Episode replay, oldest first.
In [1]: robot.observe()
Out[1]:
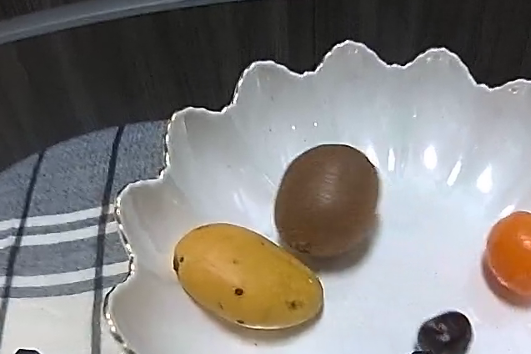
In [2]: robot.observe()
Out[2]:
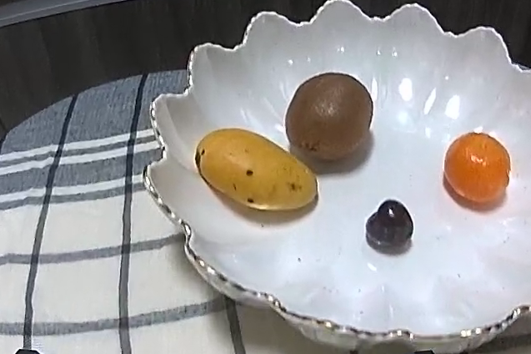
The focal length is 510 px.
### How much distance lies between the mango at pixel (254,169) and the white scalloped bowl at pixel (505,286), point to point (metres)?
~0.163 m

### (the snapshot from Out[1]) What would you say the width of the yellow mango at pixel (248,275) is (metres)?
~0.047 m

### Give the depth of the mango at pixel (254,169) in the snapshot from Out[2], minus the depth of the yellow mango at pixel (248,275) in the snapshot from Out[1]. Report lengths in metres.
0.056 m

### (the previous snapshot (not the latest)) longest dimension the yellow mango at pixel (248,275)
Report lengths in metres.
~0.080 m

